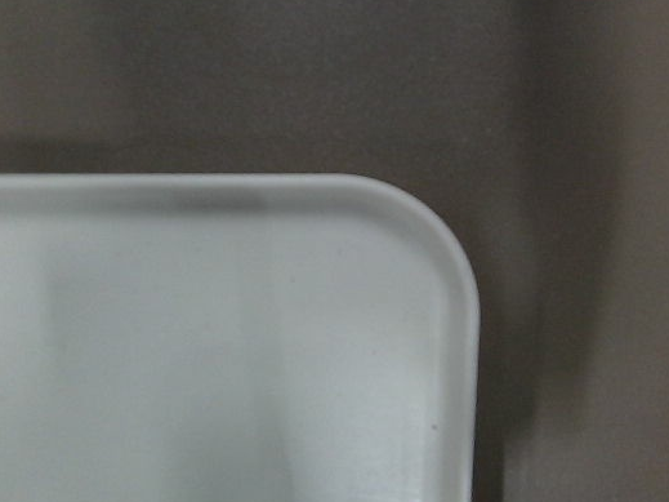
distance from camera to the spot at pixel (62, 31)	141 millimetres.
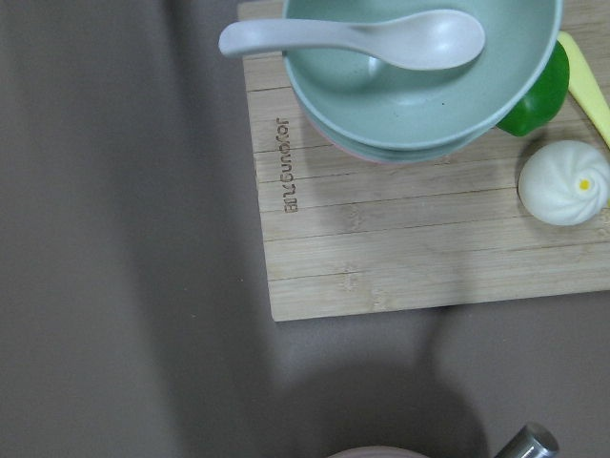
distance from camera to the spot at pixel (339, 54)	266 millimetres.
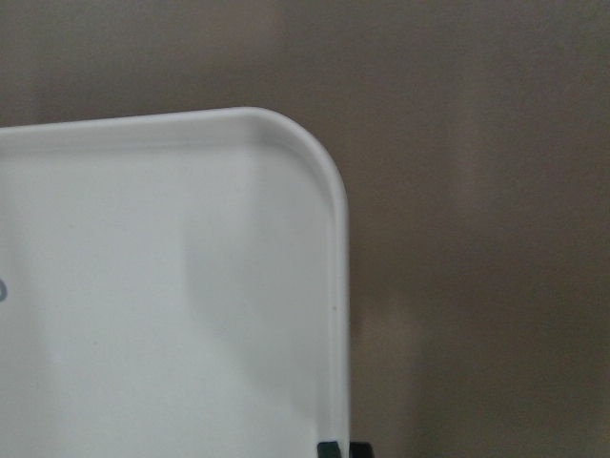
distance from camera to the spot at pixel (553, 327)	185 millimetres.
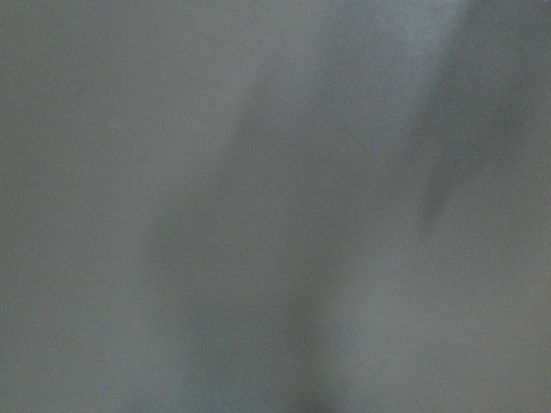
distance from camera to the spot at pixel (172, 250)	263 millimetres.
